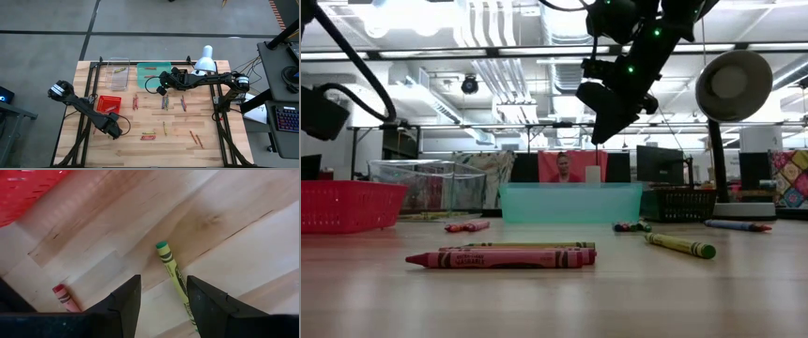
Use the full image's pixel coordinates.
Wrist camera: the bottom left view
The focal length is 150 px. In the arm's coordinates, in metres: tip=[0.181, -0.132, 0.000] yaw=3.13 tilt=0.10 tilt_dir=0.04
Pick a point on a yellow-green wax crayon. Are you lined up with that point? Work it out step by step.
Yellow-green wax crayon: pixel (174, 270)
Where the gripper would land: (165, 274)
Offset right in the image ≈ 0.007 m
Offset up in the image ≈ 0.006 m
Image right, in the arm's axes = (cos(yaw), sin(yaw)) = (cos(3.13), sin(3.13)) = (-1.000, 0.012)
Image up, in the arm's axes = (-sin(yaw), cos(yaw)) = (-0.012, -1.000)
Move = offset right · image right + offset up · image up = 0.007 · (-1.000, 0.012) + 0.006 · (-0.012, -1.000) = (-0.007, -0.006) m
Target = tip + move = (0.181, -0.132) + (-0.007, -0.006) = (0.174, -0.138) m
Distance to move = √((-0.007)² + (-0.006)²) = 0.009 m
Lined up (within 0.02 m)? 0.009 < 0.02, so yes
